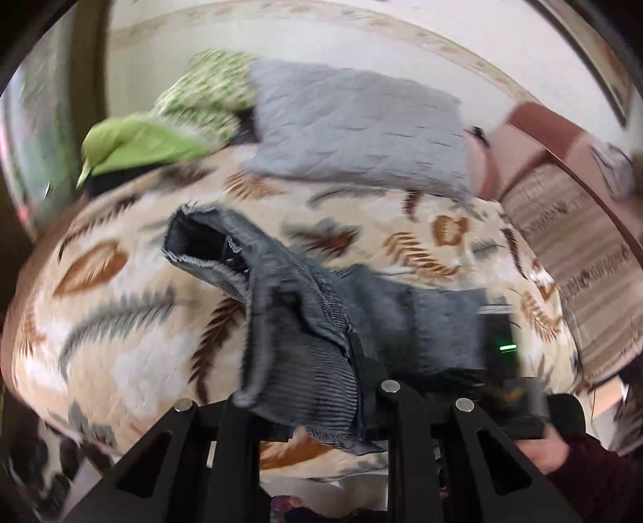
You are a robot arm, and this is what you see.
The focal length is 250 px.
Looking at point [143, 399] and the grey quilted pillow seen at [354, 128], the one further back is the grey quilted pillow seen at [354, 128].
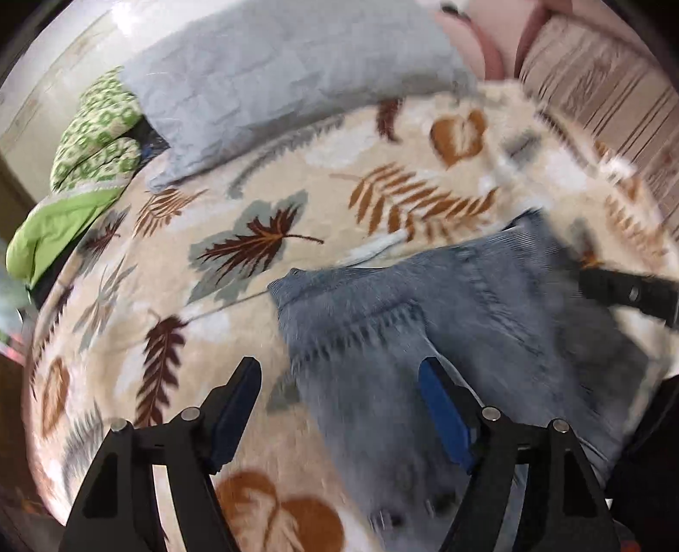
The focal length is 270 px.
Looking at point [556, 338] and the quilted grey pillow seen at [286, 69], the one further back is the quilted grey pillow seen at [286, 69].
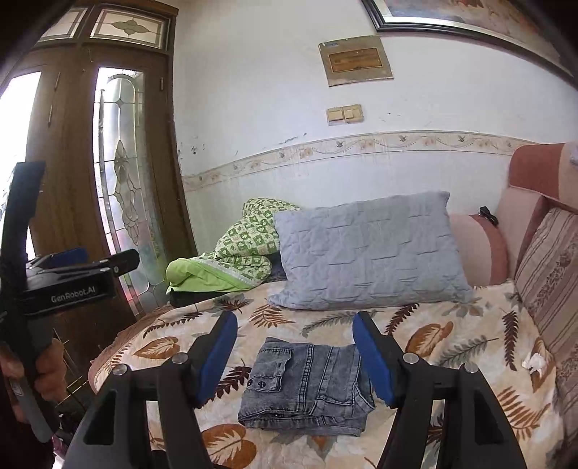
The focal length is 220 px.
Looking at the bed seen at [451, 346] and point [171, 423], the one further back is the bed seen at [451, 346].
